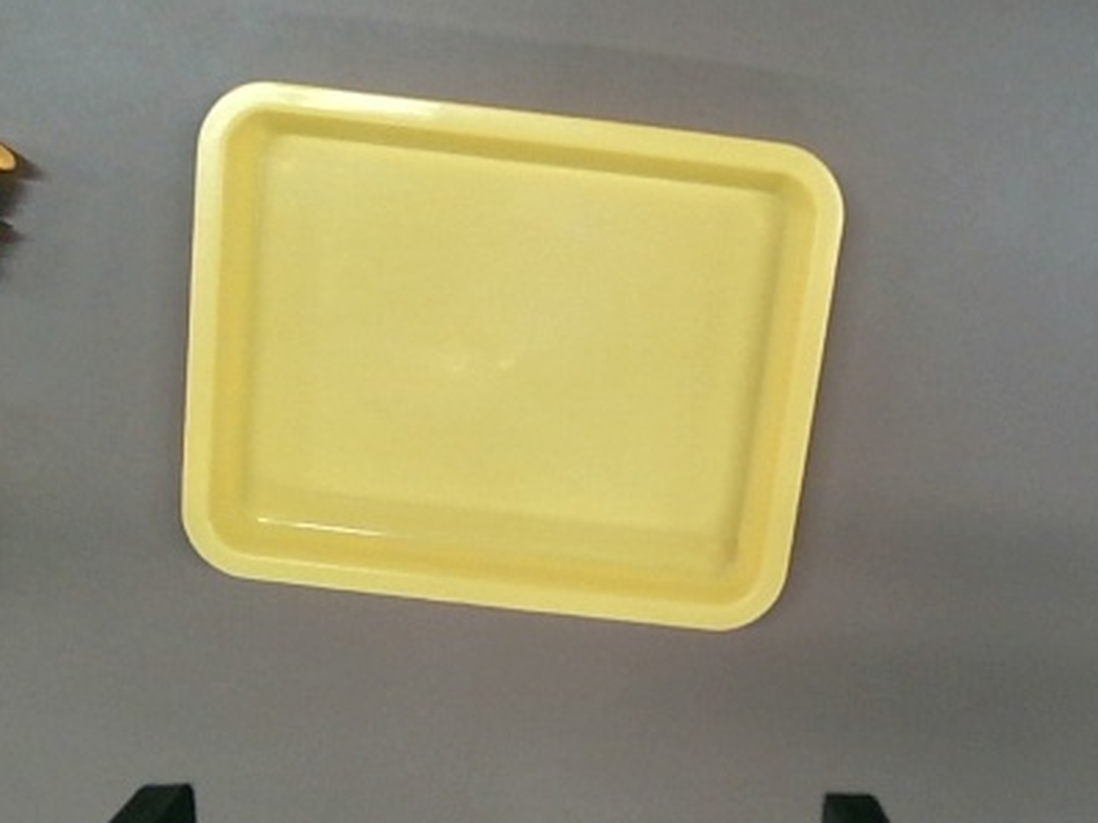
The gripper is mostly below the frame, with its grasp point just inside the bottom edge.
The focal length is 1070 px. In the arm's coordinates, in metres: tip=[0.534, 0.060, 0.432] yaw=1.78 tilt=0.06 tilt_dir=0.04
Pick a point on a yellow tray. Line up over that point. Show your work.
Yellow tray: pixel (500, 358)
Spot straight below the gripper: (572, 400)
Gap right in the image ≈ -0.040 m
Gap up in the image ≈ 0.024 m
Image right, in the arm's axes = (cos(yaw), sin(yaw)) = (cos(1.78), sin(1.78)) = (-0.208, 0.978)
Image up, in the arm's axes = (-sin(yaw), cos(yaw)) = (-0.978, -0.208)
Move = gap right × image right + gap up × image up = -0.040 × (-0.208, 0.978) + 0.024 × (-0.978, -0.208) = (-0.015, -0.044) m
Target = tip + move = (0.534, 0.060) + (-0.015, -0.044) = (0.519, 0.016) m
Length of the move = √((-0.015)² + (-0.044)²) = 0.046 m
Lined up already (within 0.02 m)? 0.046 ≥ 0.02, so no
